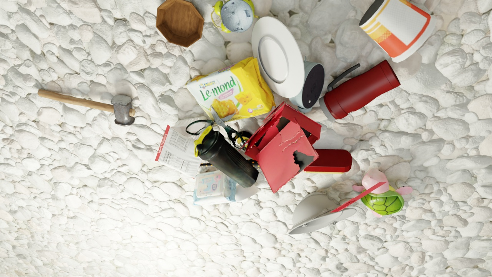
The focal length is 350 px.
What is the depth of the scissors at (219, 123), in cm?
106.6
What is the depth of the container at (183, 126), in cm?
113.8
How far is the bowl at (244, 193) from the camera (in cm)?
125.8
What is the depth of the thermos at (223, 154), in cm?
106.8
